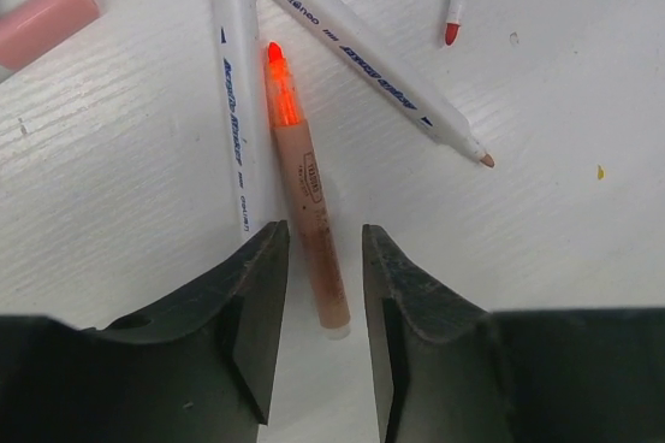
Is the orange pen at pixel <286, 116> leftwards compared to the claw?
yes

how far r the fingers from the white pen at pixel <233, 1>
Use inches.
3.0 inches

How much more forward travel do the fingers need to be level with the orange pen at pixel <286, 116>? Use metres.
0.030 metres

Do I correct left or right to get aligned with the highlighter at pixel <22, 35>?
left

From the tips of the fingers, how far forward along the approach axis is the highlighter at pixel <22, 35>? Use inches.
1.1 inches

